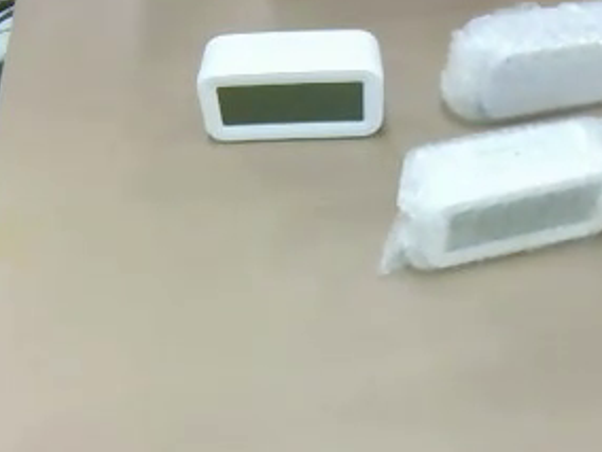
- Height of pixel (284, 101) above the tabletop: 42 mm
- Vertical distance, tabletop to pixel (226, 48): 70 mm
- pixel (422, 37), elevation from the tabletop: 0 mm
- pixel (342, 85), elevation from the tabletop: 55 mm
